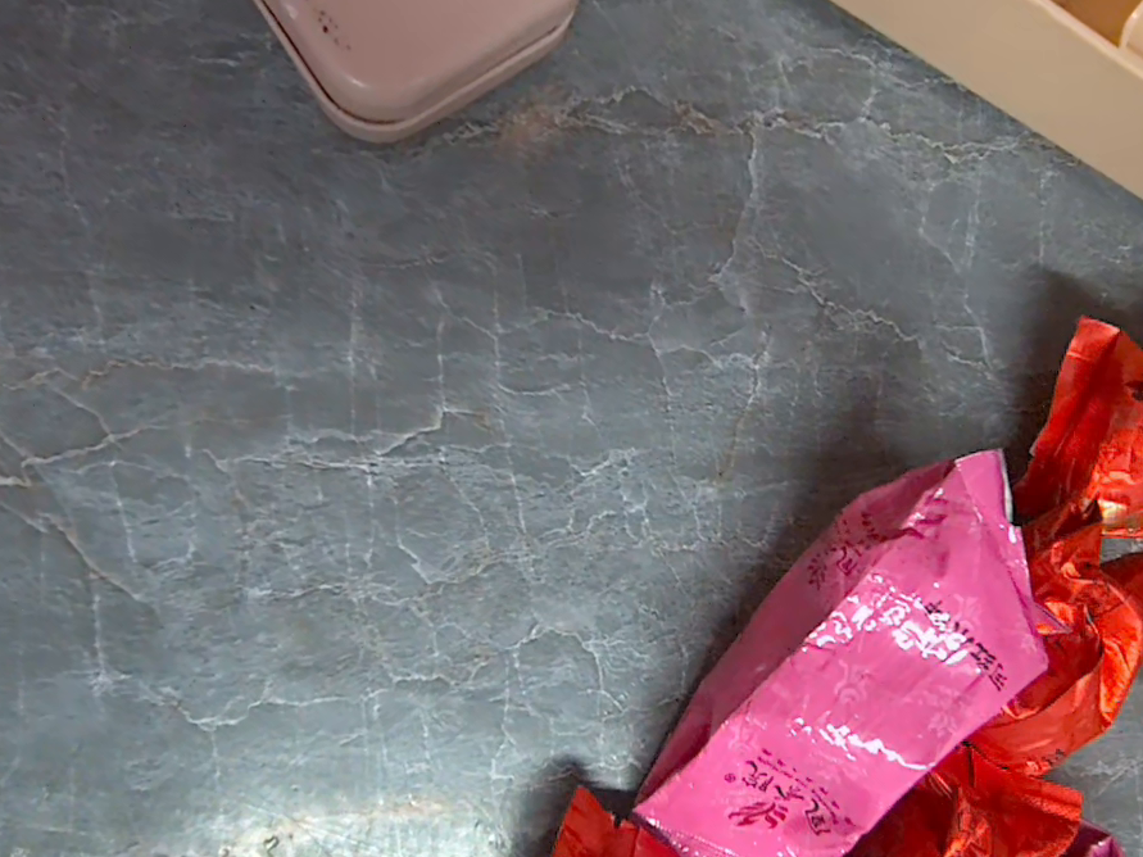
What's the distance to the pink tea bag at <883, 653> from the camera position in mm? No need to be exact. 204 millimeters
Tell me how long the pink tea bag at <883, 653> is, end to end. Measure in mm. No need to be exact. 118 millimeters
